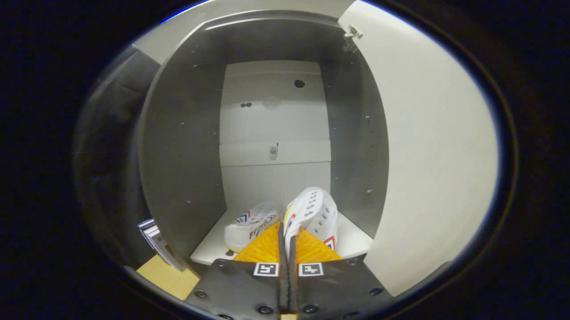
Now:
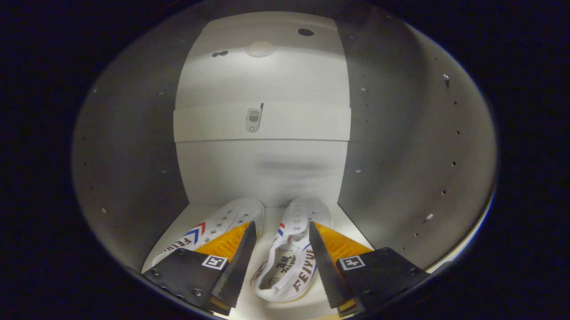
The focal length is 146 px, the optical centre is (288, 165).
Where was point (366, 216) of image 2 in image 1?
[345, 203]
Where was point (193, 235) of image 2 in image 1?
[243, 217]
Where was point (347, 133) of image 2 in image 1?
[329, 156]
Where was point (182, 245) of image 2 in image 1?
[239, 222]
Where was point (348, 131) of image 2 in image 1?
[329, 155]
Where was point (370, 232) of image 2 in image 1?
[349, 212]
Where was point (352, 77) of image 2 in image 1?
[330, 119]
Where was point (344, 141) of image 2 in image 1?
[328, 161]
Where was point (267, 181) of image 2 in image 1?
[283, 189]
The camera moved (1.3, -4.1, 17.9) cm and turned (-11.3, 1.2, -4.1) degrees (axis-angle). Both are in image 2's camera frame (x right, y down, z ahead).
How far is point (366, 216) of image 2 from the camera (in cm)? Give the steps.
In image 1: (345, 203)
Lens distortion: too large to triangulate
Estimated depth ≈ 19.9 cm
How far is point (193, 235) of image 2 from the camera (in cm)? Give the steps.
In image 1: (243, 217)
Lens distortion: too large to triangulate
Estimated depth ≈ 13.9 cm
